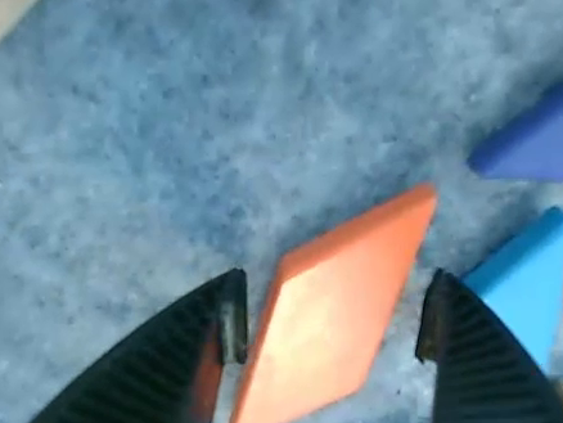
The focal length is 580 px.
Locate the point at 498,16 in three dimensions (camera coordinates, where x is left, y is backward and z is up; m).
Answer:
(-0.040, -0.106, 0.036)

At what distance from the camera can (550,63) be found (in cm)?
11.0

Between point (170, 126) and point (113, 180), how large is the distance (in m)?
0.02

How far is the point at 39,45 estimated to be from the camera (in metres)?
0.11

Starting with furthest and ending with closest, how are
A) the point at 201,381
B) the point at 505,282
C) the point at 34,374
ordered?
1. the point at 34,374
2. the point at 505,282
3. the point at 201,381

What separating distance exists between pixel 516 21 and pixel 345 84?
0.111 ft

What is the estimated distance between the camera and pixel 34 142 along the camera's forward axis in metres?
0.12

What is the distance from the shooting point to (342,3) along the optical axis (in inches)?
4.12

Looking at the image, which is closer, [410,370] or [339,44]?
[339,44]

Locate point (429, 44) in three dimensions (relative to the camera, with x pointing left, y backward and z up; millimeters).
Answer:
(-28, -108, 32)

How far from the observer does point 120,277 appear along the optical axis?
0.13 meters

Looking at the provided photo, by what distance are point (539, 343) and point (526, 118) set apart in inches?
1.94

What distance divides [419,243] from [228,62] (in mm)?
53

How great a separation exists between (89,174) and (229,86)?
3.4cm

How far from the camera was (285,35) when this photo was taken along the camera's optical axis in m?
0.11

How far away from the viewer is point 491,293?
0.392 feet

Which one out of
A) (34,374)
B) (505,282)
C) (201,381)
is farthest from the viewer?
(34,374)

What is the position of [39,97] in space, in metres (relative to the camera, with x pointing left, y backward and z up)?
(0.047, -0.112, 0.022)

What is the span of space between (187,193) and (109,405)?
0.152 ft

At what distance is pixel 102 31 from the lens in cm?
10.7

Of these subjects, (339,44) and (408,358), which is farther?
(408,358)

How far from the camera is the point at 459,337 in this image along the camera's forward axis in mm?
101

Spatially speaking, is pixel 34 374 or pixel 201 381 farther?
pixel 34 374
